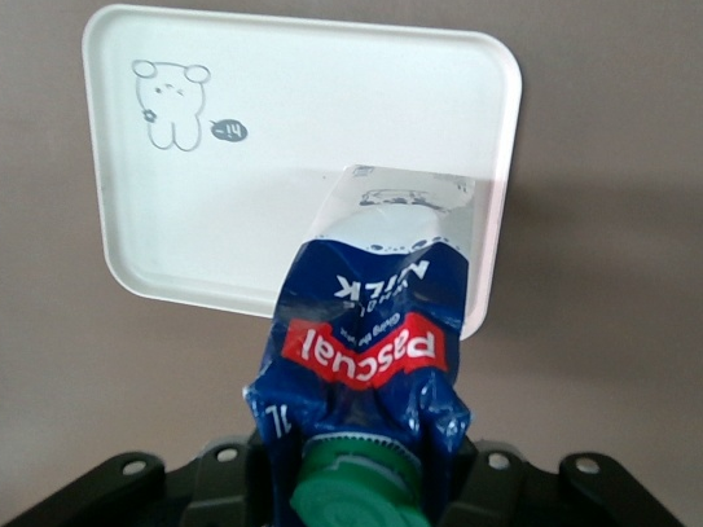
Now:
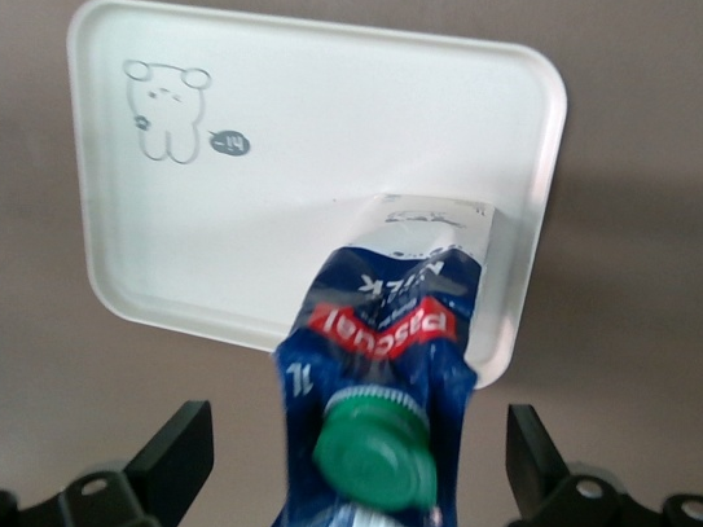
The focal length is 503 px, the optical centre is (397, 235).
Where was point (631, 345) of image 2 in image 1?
[592, 296]
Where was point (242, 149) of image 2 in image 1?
[240, 135]
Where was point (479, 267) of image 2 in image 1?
moved
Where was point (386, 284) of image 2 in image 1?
moved
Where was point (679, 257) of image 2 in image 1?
[628, 214]
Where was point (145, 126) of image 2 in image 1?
[152, 118]
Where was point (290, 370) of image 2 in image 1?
moved
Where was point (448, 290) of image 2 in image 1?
moved
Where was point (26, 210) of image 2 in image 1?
[46, 200]
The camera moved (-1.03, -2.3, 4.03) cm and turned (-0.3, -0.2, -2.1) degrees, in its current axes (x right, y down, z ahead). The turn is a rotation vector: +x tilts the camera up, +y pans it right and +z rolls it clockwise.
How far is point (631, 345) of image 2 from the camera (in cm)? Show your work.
Match in image 1: (592, 296)
Lens distortion: small
Corrected for the turn = (592, 296) rotated by (0.3, 0.2, 2.1) degrees = (592, 301)
Shift in y = 301 − 345 = -44 px
Pixels from centre = 301 − 235 = 66 px
Depth = (focal length × move down − pixels from centre × move ahead) ÷ shift = (503 × (-2.3) − 66 × 4.03) ÷ (-44) = (-1156.9 − 265.98) ÷ (-44) = -1422.88 ÷ (-44) = 32.3 cm
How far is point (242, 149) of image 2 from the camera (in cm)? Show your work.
Match in image 1: (240, 135)
Lens distortion: small
Corrected for the turn = (240, 135) rotated by (0.3, 0.2, 2.1) degrees = (246, 127)
Shift in y = 127 − 149 = -22 px
Pixels from centre = 127 − 235 = -108 px
Depth = (focal length × move down − pixels from centre × move ahead) ÷ shift = (503 × (-2.3) − (-108) × 4.03) ÷ (-22) = (-1156.9 − (-435.24)) ÷ (-22) = -721.66 ÷ (-22) = 32.8 cm
